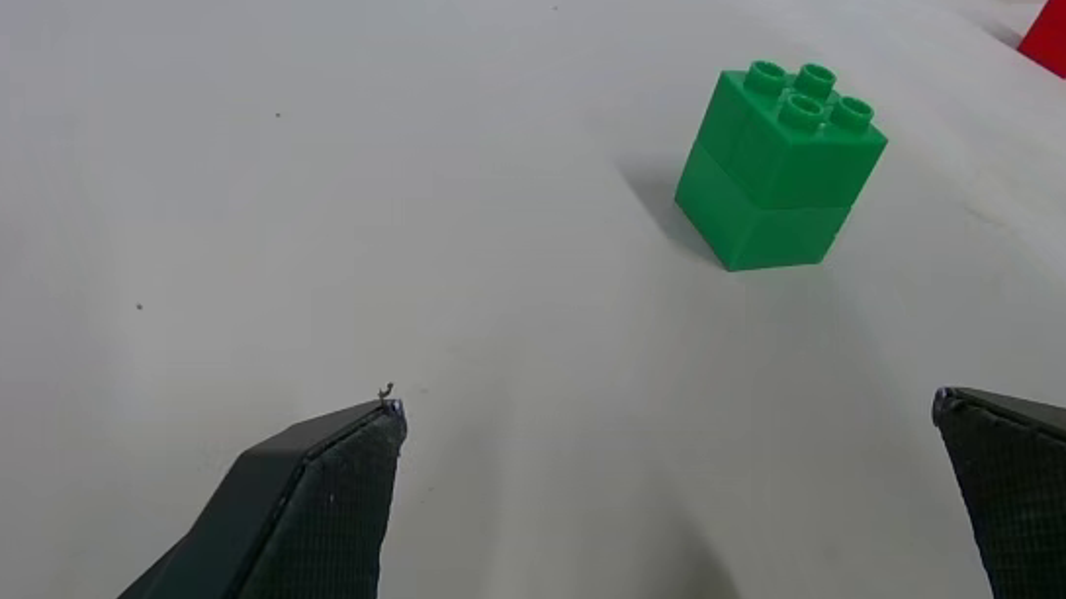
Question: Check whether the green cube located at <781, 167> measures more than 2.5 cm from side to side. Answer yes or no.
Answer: Yes.

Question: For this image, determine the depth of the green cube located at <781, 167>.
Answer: 6.8 in.

